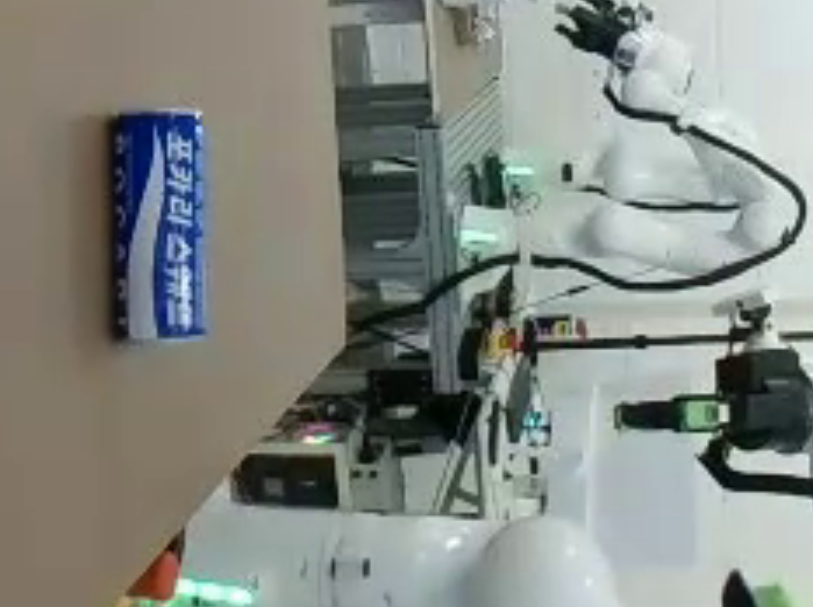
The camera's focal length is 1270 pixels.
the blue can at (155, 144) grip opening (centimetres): 5
